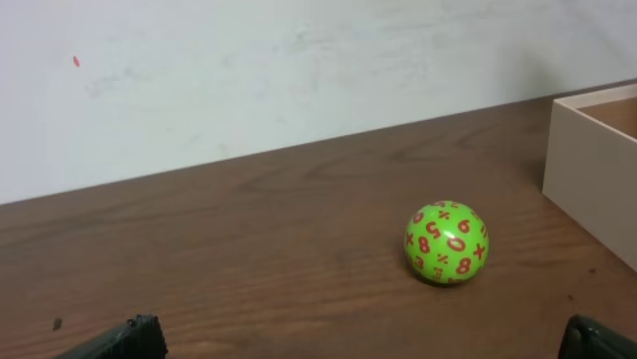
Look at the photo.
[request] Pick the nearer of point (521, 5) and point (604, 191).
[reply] That would be point (604, 191).
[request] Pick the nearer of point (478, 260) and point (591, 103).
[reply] That would be point (478, 260).
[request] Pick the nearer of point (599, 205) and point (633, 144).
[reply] That would be point (633, 144).
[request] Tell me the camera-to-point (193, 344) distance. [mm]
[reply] Around 329 millimetres.
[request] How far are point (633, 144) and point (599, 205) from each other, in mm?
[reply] My estimate is 70 millimetres.
